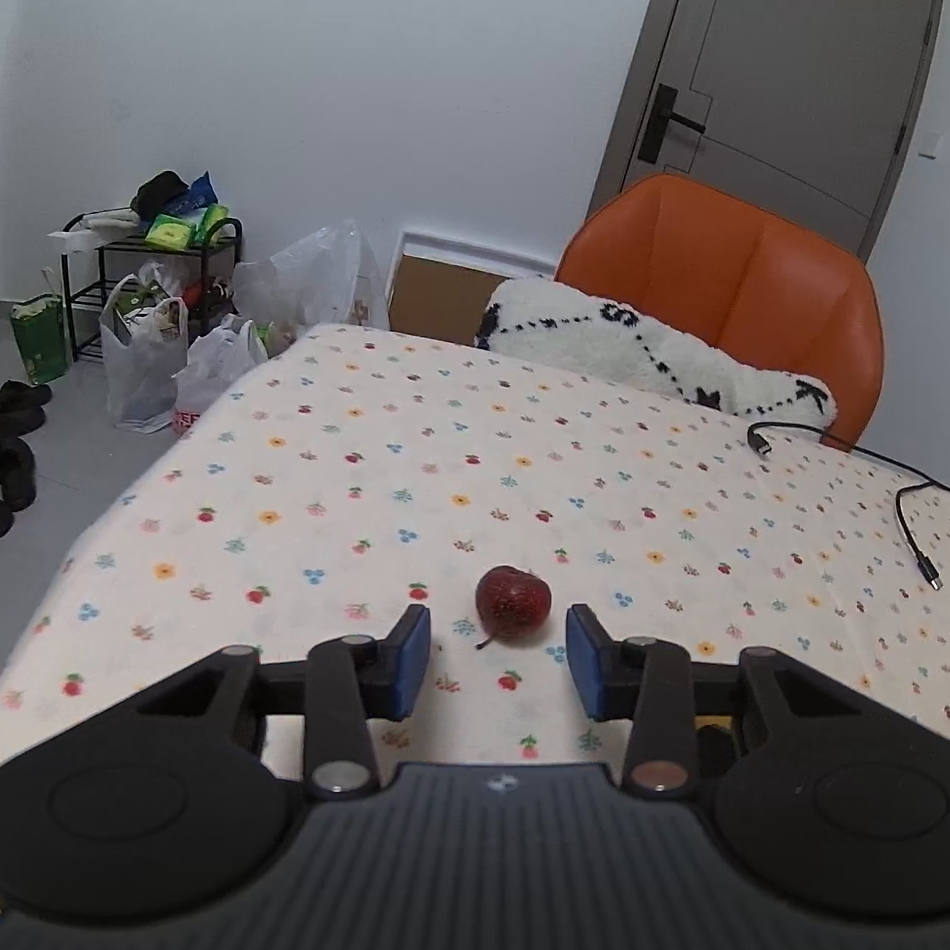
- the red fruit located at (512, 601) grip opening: 2.5 centimeters.
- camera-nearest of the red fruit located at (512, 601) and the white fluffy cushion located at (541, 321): The red fruit.
